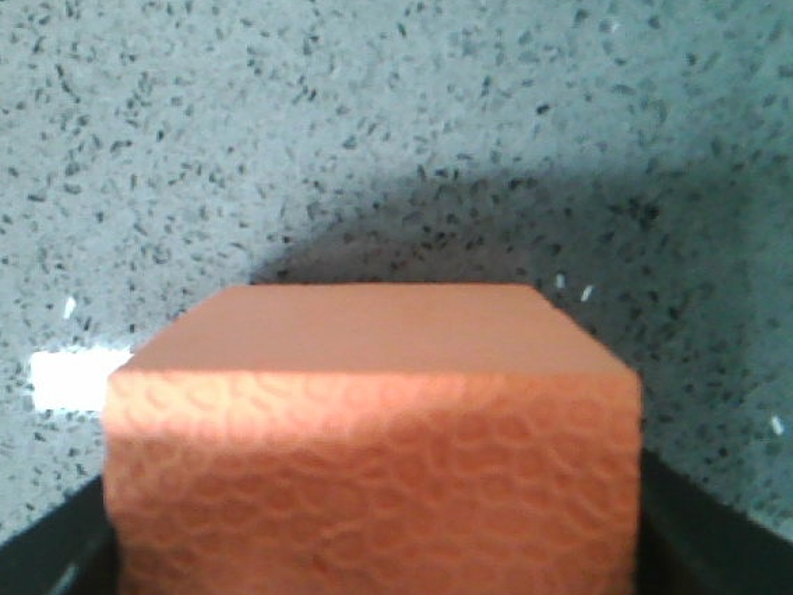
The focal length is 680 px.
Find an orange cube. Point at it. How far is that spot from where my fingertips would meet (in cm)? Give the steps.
Where the fingertips would meet: at (377, 447), depth ≈ 11.7 cm
Orange cube: at (376, 451), depth ≈ 7.4 cm
Ahead = object depth − fingertip depth = 7.4 − 11.7 = -4.3 cm
Right of the fingertips ≈ 0.0 cm
Down from the fingertips ≈ -1.1 cm
Straight-line distance = √(ahead² + right² + down²) = √((-4.3)² + 0.0² + (-1.1)²) = 4.4 cm
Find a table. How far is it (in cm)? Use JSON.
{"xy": [271, 109], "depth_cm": 13.5}
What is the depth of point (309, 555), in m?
0.074
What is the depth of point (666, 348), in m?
0.133
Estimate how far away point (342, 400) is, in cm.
7.4
